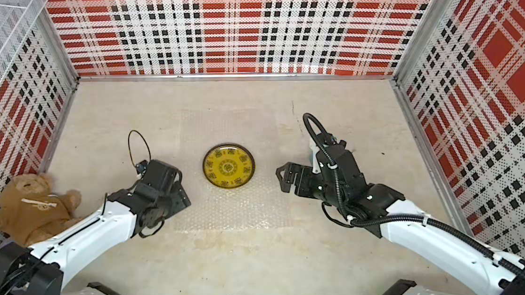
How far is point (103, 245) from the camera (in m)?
0.547
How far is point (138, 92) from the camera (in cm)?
122.0
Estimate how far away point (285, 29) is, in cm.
115.2
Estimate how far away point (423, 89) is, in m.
1.151
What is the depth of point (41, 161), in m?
1.075
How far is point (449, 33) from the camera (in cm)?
101.9
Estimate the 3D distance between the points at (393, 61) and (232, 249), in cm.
86.9
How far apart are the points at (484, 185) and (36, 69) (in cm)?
129.6
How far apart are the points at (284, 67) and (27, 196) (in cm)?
90.5
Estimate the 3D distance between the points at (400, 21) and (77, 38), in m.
1.055
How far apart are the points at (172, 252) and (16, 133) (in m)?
0.537
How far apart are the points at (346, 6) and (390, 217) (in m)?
0.722
